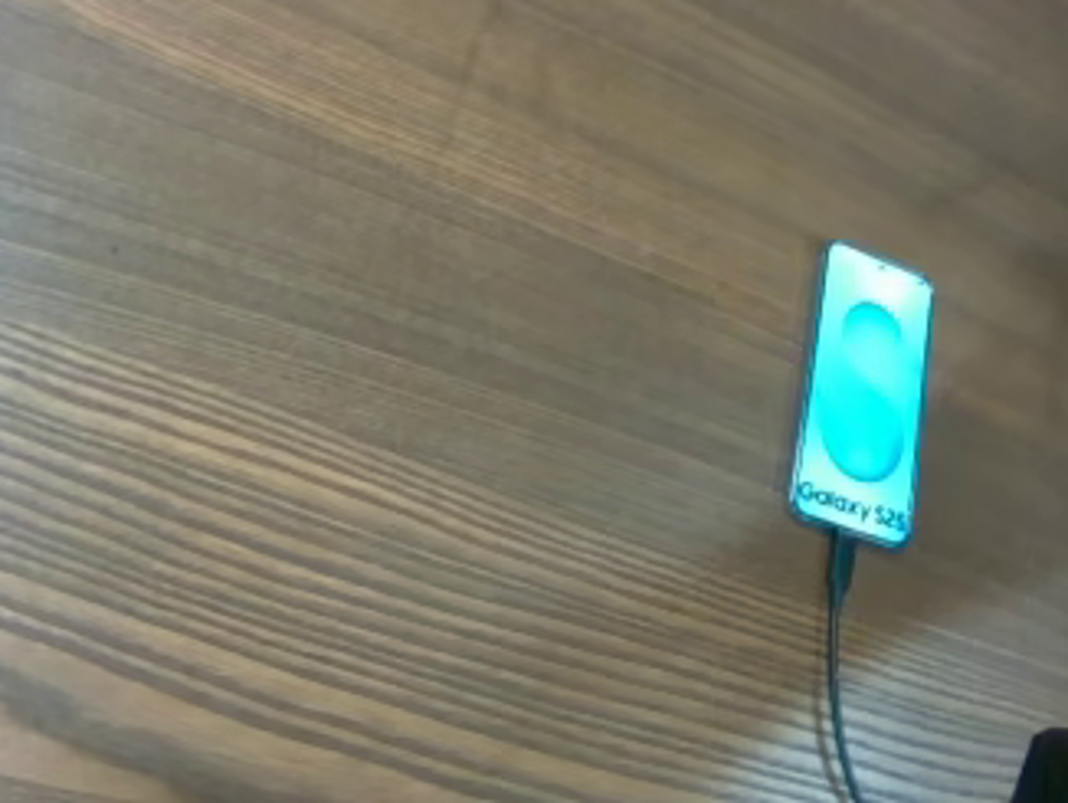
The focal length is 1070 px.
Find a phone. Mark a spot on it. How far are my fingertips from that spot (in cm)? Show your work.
Where the fingertips would meet: pixel (493, 788), depth ≈ 9.5 cm
Phone: pixel (869, 358), depth ≈ 53.3 cm
Ahead = object depth - fingertip depth = 53.3 - 9.5 = 43.8 cm
Right of the fingertips ≈ 18.4 cm
Down from the fingertips ≈ -6.1 cm
Total distance = sqrt(ahead^2 + right^2 + down^2) = sqrt(43.8^2 + 18.4^2 + (-6.1)^2) = 47.9 cm
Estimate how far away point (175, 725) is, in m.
0.379
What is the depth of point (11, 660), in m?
0.363
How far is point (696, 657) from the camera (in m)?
0.467
